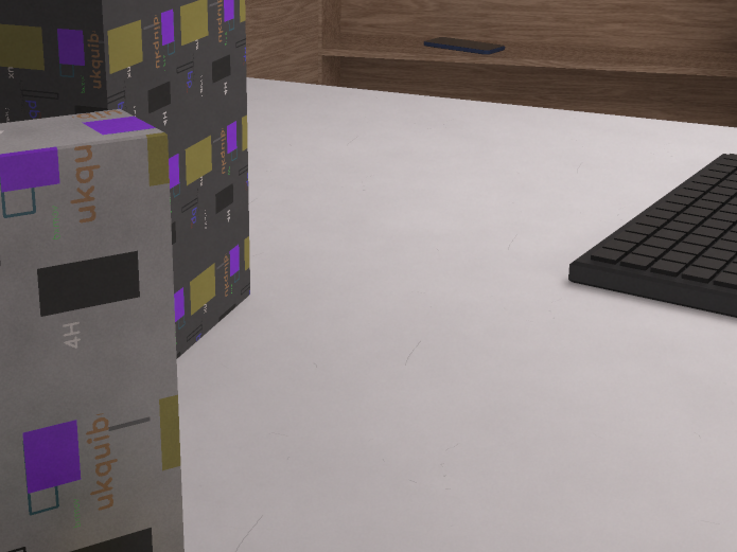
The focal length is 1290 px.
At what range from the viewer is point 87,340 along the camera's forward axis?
1.404 ft

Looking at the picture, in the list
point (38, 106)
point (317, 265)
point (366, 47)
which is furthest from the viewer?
point (366, 47)

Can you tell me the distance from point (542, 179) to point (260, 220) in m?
0.236

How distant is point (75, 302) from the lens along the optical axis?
0.421 m

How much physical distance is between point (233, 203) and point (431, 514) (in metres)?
0.251

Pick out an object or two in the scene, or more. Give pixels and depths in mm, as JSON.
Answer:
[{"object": "keyboard", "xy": [709, 244], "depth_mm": 810}]

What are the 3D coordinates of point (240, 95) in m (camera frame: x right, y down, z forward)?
(-0.070, -0.099, 0.709)

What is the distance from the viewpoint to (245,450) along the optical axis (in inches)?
23.01

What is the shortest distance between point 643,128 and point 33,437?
0.824m

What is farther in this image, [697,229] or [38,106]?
[697,229]

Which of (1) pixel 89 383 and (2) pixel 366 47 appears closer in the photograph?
(1) pixel 89 383

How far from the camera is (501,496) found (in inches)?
21.67

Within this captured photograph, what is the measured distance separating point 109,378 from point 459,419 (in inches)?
8.85

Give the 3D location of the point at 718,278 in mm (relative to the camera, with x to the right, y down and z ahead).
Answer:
(203, 1, 752)

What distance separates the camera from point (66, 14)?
1.845ft

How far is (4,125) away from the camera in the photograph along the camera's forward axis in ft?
1.396

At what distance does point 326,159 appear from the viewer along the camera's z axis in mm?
1039

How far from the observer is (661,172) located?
1019 millimetres
